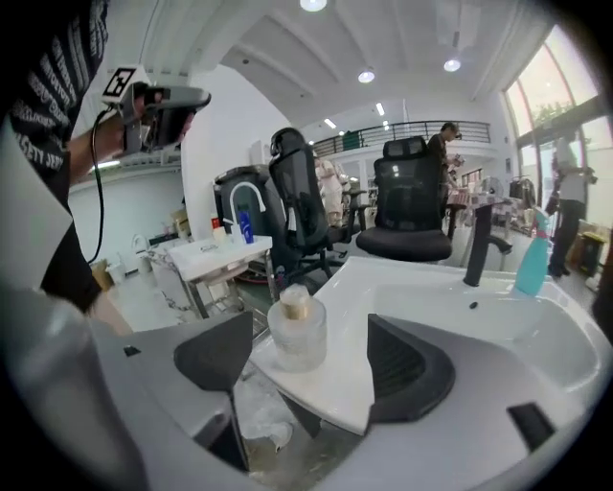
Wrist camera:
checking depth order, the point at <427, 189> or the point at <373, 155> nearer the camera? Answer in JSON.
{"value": "point at <427, 189>"}
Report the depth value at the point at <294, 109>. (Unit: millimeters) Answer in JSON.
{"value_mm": 4835}
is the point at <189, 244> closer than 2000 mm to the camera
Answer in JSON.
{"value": true}
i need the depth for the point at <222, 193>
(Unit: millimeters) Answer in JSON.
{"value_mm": 1233}
